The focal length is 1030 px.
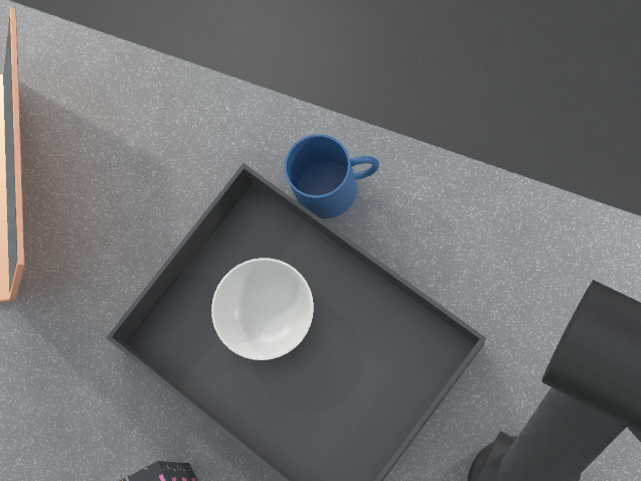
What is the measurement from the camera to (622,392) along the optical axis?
812 millimetres

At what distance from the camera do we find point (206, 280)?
4.745ft

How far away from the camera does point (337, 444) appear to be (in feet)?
4.511

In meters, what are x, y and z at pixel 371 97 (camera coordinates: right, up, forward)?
(0.117, 0.328, 2.366)

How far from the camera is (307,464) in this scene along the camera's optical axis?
4.506 feet

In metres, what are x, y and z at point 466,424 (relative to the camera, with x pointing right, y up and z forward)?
(0.192, -0.242, 1.366)

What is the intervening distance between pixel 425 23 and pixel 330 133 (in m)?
1.004

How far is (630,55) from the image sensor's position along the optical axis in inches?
91.33

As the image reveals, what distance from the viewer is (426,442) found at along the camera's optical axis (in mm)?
1366

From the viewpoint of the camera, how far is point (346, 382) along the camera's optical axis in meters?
1.392

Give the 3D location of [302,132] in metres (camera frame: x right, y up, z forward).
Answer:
(-0.026, 0.156, 1.483)

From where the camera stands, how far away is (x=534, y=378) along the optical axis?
1.369 metres

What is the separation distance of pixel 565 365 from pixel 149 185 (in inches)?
32.33

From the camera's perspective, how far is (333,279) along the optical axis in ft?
4.680
